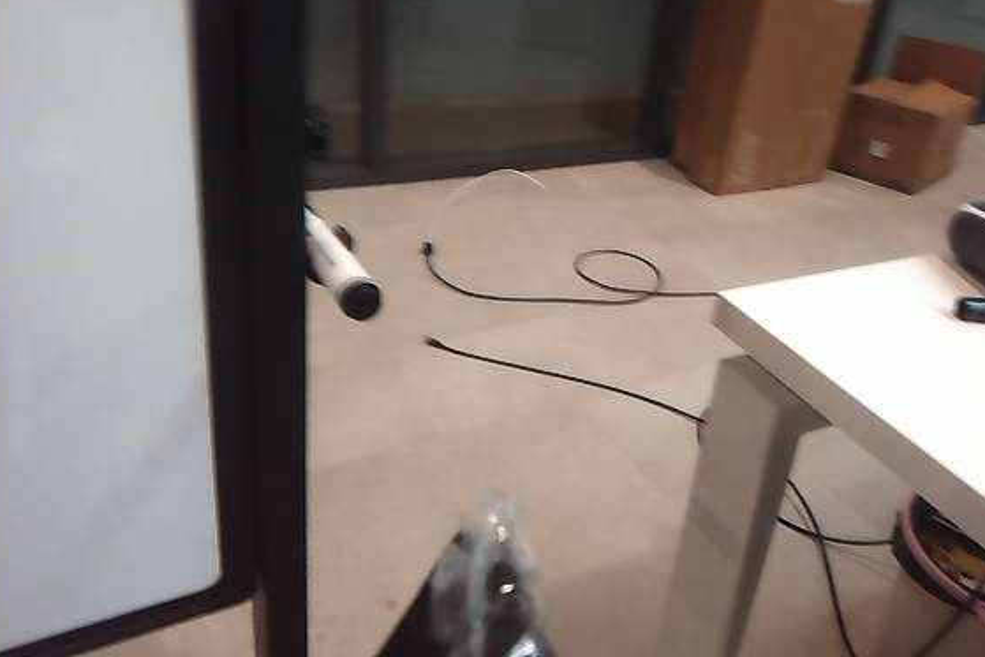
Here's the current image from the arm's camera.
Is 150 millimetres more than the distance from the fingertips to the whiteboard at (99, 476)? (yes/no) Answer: no
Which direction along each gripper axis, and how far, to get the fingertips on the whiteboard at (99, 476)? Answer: left 176 millimetres / down 170 millimetres / forward 157 millimetres
